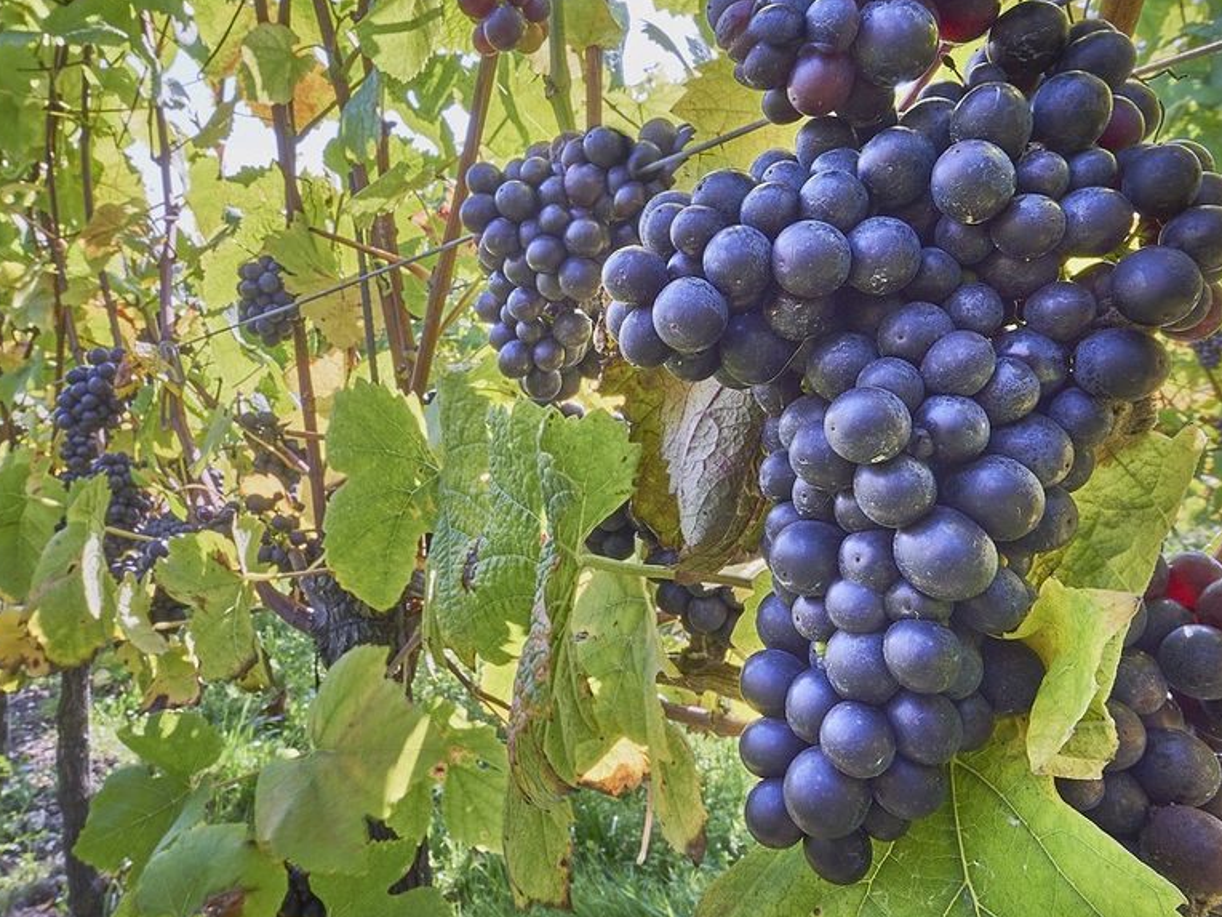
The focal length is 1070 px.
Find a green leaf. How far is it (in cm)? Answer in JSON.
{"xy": [483, 522], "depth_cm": 30.2}
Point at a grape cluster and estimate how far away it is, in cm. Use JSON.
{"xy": [1190, 717], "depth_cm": 23.0}
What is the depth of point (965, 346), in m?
0.185
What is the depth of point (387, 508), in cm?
38.0
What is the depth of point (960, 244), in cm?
19.6
